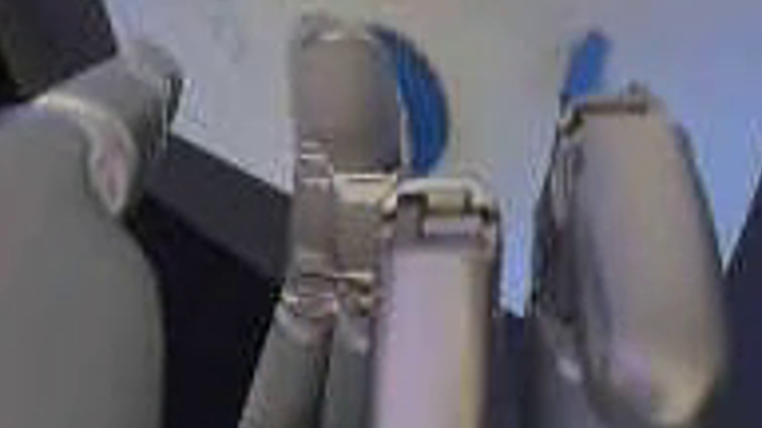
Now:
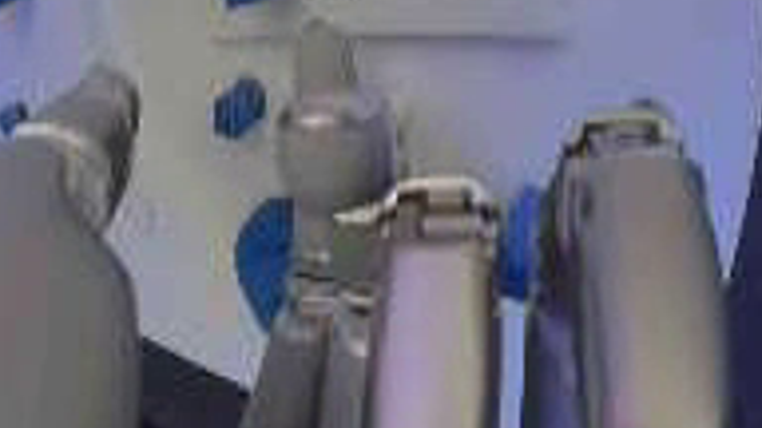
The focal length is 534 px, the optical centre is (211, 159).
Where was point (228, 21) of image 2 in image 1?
out of view
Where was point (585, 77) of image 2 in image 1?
out of view
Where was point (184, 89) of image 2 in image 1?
out of view
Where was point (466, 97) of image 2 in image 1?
out of view
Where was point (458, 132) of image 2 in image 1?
out of view
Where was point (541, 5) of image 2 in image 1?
out of view
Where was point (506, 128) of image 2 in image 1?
out of view
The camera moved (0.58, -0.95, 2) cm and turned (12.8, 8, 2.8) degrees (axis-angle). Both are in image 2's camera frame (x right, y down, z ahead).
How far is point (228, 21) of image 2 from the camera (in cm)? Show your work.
In image 1: out of view, so can't triangulate
Depth by eye ≈ 18.2 cm
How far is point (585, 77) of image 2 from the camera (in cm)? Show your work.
In image 1: out of view, so can't triangulate
Depth by eye ≈ 11.7 cm
